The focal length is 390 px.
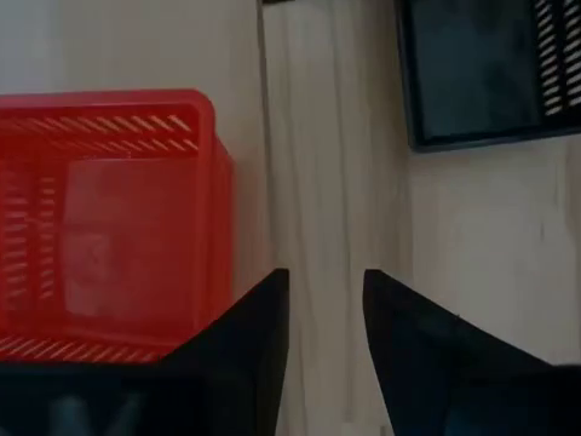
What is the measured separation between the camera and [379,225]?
300 mm

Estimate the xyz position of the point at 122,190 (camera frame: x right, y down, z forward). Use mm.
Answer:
(-134, -22, 317)

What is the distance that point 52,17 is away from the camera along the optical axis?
1.163ft

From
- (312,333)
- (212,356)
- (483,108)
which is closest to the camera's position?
(212,356)

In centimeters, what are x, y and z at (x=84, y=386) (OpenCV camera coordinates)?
(-1.8, 1.5, 3.4)

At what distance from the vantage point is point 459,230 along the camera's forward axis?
0.289m

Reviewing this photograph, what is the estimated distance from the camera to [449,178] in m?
0.289

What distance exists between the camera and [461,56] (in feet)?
0.933

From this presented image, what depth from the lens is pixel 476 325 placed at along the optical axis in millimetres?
288

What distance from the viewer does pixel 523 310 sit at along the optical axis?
28.2 centimetres

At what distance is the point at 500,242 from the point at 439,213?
4.8cm

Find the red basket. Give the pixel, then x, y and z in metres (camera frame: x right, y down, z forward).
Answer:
(67,224), at (-0.183, 0.006, 0.322)

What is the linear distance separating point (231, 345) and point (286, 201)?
0.830 feet

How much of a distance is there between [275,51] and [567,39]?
7.92 inches

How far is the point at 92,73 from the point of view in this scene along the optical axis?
348mm

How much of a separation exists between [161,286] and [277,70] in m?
0.195

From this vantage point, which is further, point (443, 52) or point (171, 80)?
point (171, 80)

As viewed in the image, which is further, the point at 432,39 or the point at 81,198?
the point at 81,198
